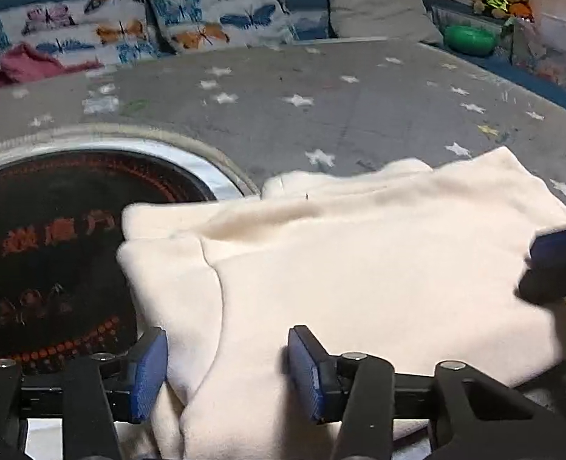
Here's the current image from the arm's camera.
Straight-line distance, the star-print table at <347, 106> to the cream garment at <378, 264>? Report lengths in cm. 26.1 centimetres
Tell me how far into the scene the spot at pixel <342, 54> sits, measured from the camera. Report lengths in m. 0.582 metres
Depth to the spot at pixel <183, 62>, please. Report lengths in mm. 518 millimetres
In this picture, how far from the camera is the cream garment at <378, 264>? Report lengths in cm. 20.0 centimetres
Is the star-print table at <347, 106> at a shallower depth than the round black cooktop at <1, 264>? no
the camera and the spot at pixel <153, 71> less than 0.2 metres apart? no
